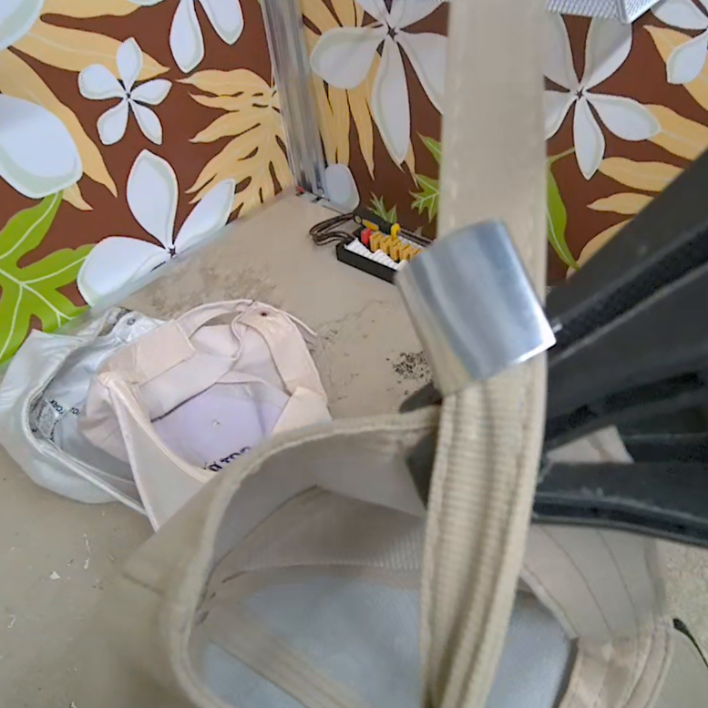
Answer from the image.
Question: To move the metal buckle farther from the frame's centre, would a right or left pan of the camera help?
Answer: left

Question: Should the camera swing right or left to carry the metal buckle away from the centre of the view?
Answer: left

